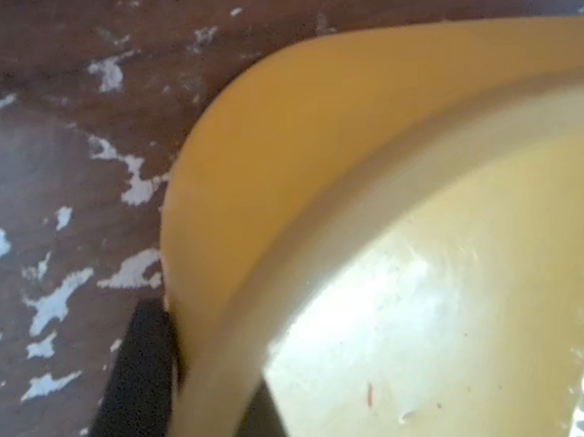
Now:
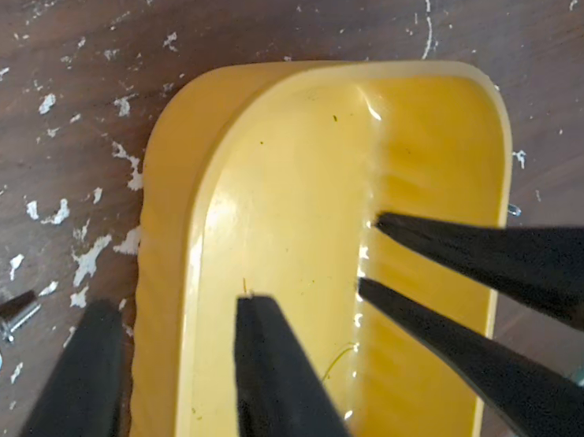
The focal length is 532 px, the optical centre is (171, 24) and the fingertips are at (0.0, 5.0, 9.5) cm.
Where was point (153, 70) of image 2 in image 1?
[174, 4]
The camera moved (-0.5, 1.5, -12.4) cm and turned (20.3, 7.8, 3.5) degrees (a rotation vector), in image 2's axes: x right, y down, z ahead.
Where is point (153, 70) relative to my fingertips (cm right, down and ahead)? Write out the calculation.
Same point in image 1: (174, 4)
Lens distortion: small
Without the rotation = (174, 4) rotated by (-20.3, -7.8, -3.5) degrees = (103, 201)
Parallax in y = 201 − 70 = 131 px
Pixels from centre = 201 − 24 = 177 px
Depth = (focal length × move down − pixels from centre × move ahead) ÷ parallax = (532 × 1.5 − 177 × (-12.4)) ÷ 131 = (798 − (-2194.8)) ÷ 131 = 2992.8 ÷ 131 = 22.8 cm
Right of the camera ≈ -0.8 cm
Down from the camera ≈ 1.8 cm
Offset = (right, down, depth) − fingertips = (-0.8, 1.8, 22.8) − (0.0, 5.0, 9.5) = (-0.8, -3.2, 13.3) cm
Between the fingers? no
